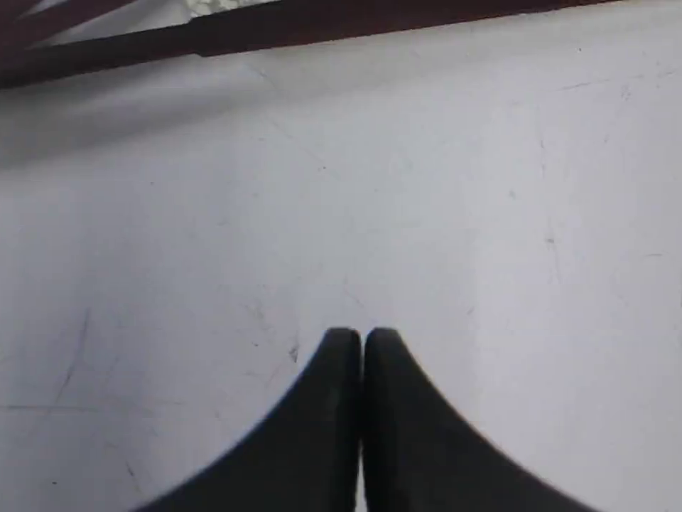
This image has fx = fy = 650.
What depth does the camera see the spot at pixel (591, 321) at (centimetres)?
About 23.7cm from the camera.
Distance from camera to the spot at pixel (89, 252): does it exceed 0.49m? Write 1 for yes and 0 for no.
0
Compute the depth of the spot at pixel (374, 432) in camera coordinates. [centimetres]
Looks like 9.1cm.
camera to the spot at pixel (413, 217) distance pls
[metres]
The spot at pixel (413, 217) sits about 0.237m away.
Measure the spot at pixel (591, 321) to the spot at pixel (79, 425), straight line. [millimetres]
About 192mm.
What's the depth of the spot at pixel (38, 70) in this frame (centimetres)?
Maybe 21.5cm.
